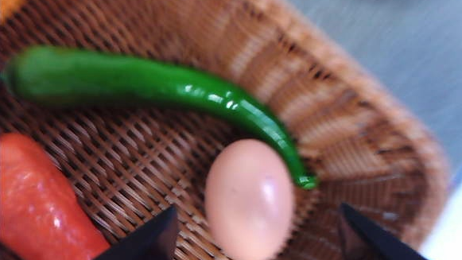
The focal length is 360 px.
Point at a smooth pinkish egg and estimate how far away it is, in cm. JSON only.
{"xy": [248, 188], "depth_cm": 16.8}
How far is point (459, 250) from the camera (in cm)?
23.6
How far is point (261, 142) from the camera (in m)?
0.19
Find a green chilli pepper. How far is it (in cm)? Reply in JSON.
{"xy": [50, 76], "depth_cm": 16.9}
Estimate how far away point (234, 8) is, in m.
0.18
